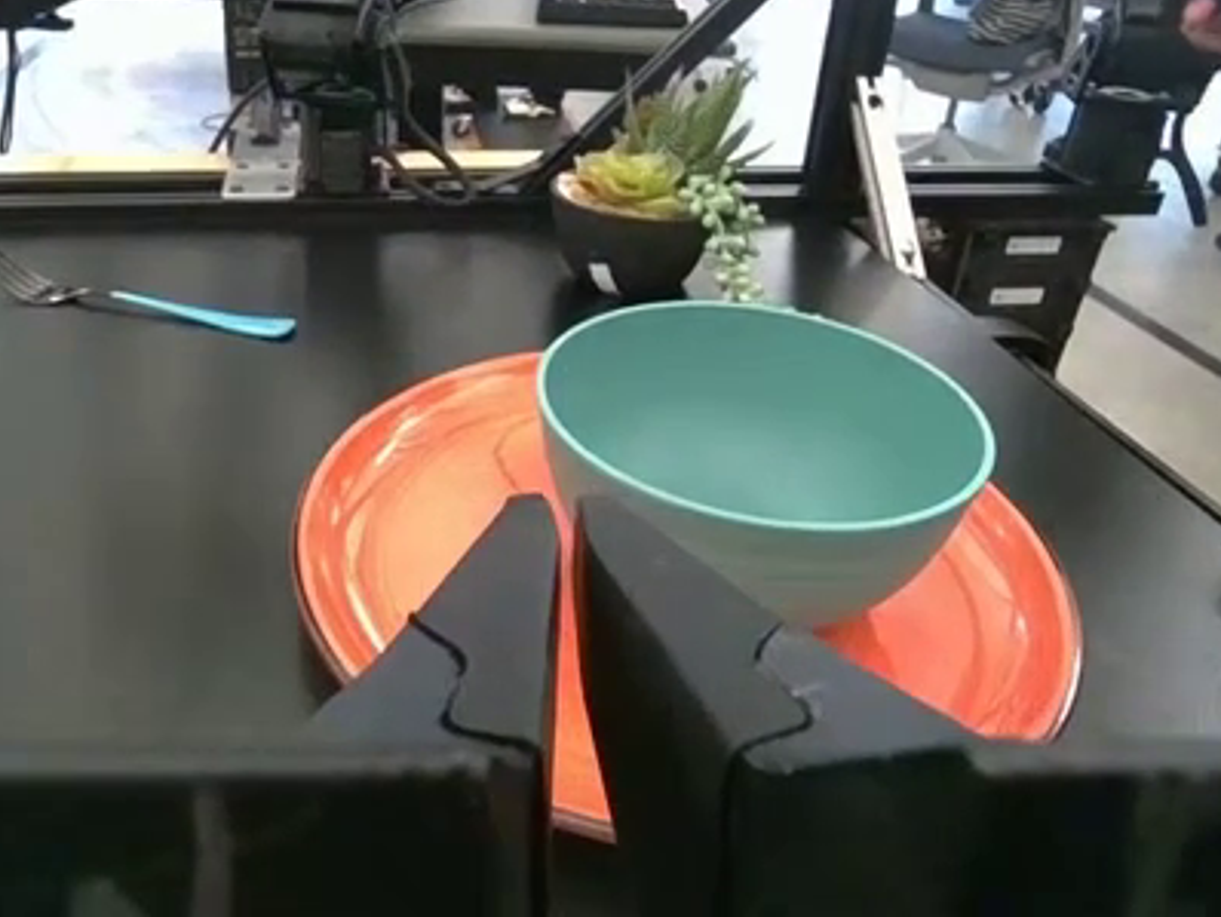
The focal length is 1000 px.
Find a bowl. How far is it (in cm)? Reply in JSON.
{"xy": [753, 421], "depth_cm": 39.9}
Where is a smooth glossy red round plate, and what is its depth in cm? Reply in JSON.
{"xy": [970, 639], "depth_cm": 32.0}
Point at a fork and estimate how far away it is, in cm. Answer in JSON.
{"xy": [10, 274], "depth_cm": 59.0}
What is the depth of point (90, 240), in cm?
63.7
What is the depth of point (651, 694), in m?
0.076
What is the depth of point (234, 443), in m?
0.443
